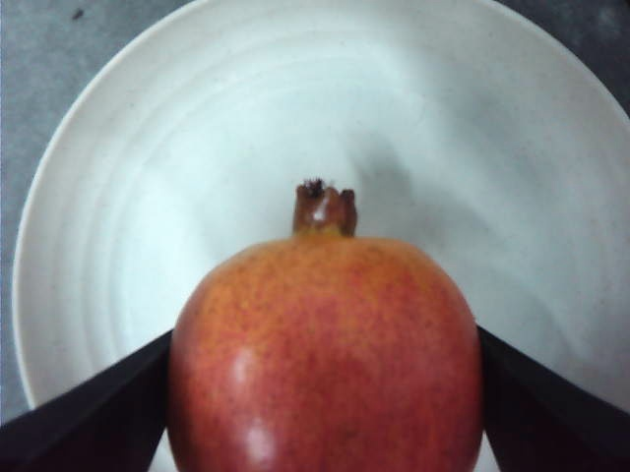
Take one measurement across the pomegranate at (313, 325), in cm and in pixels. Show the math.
Actual span ≈ 6.8 cm
Opposite edges: (176, 325), (475, 325)
Span in pixels = 475 - 176 = 299 px
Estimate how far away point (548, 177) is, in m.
0.148
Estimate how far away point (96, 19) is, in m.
0.167
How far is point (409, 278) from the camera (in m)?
0.094
